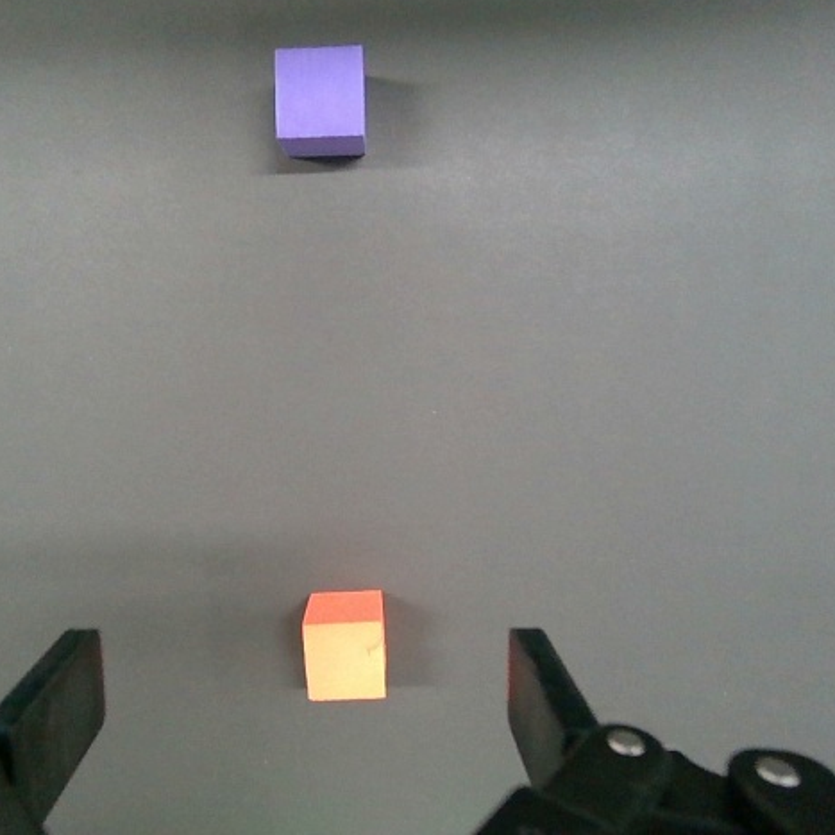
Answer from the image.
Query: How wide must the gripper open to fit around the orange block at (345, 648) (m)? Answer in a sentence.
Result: Edge to edge, the orange block at (345, 648) spans 0.065 meters.
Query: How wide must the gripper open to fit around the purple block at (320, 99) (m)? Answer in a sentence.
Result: Edge to edge, the purple block at (320, 99) spans 0.064 meters.
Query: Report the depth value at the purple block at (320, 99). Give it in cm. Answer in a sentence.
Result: From the viewpoint of this photo, the purple block at (320, 99) is 48.1 centimeters away.
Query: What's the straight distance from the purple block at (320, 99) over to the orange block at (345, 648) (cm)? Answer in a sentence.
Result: The estimated distance from the orange block at (345, 648) to the purple block at (320, 99) is 40.6 centimeters.
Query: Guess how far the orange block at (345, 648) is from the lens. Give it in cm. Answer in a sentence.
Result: The range from the camera to the orange block at (345, 648) is 53.5 centimeters.
